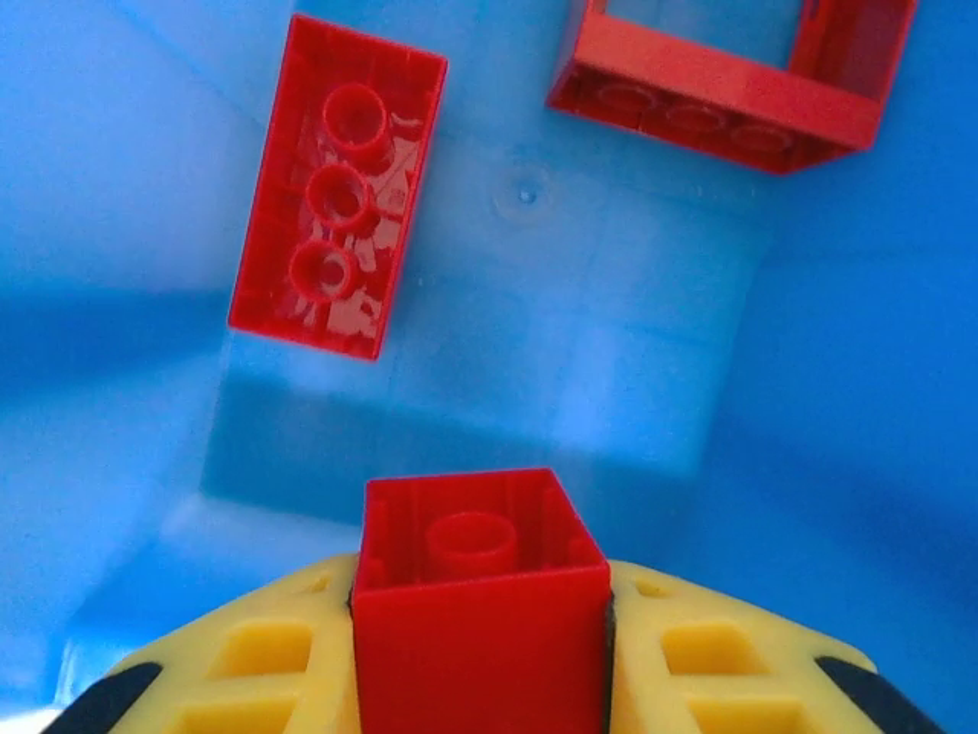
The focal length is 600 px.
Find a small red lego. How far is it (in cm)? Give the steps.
Position in the image: (477, 587)
Endpoints: (350, 600), (610, 600)
Size in the image = 610 - 350 = 260 px
Physical size: about 3.1 cm
Distance = focal length * physical size / size in the image = 600 * 3.1 / 260 = 7.2 cm
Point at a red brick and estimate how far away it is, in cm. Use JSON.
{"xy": [340, 184], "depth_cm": 12.2}
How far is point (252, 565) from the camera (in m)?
0.150
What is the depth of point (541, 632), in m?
0.069
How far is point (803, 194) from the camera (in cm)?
14.2
